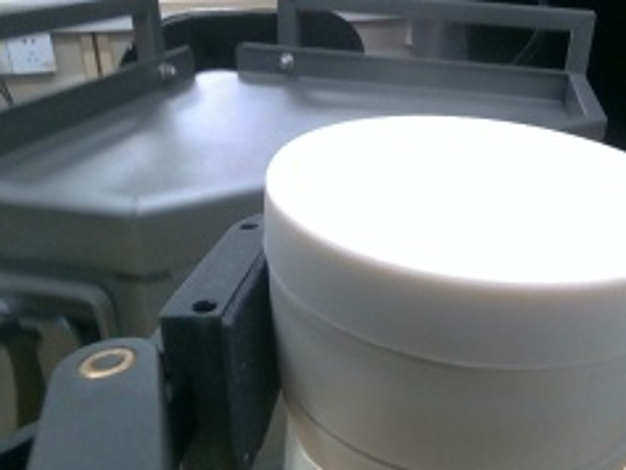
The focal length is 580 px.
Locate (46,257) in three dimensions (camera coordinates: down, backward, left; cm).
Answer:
(0.6, -18.6, 7.9)

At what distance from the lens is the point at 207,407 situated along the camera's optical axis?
79 mm

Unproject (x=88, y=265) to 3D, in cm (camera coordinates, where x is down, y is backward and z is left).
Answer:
(0.9, -18.3, 6.5)

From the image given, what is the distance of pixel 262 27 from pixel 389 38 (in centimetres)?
90.1

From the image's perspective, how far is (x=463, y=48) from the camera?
4.778 feet

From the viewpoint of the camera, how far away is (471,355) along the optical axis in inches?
2.36

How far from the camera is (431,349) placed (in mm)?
61

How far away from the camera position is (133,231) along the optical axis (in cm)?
17.5

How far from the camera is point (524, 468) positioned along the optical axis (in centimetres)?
6.6

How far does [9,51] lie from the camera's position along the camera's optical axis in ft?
4.379

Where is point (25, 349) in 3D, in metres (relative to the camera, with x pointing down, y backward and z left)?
(0.036, -0.199, 0.090)

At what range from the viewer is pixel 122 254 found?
178mm

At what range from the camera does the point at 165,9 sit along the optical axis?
1.442 m

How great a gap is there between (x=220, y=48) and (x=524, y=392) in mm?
1001
